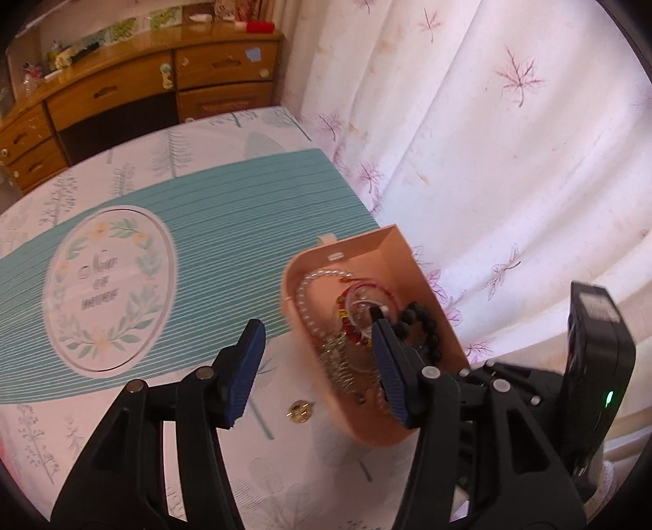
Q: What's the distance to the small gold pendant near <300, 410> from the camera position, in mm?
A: 187 mm
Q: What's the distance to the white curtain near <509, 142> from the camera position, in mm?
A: 216 mm
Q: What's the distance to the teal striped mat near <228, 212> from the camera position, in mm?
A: 270 mm
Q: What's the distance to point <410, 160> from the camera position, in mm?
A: 335 mm
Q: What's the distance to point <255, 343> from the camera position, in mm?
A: 101 mm
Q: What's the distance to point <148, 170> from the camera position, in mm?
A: 275 mm
